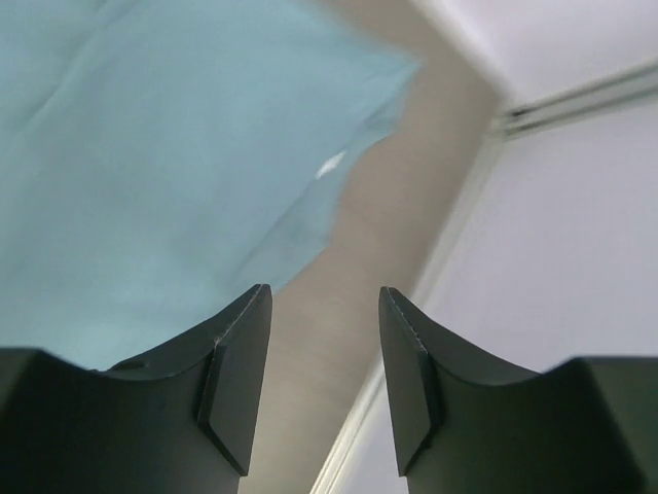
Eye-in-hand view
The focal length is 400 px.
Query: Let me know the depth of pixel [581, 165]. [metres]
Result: about 0.422 m
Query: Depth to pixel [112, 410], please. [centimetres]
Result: about 4.9 cm
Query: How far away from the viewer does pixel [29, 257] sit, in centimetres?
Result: about 30.3 cm
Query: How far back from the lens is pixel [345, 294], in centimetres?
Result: about 42.6 cm
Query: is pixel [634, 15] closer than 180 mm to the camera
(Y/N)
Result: N
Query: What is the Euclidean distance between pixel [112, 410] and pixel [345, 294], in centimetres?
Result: about 38.1 cm
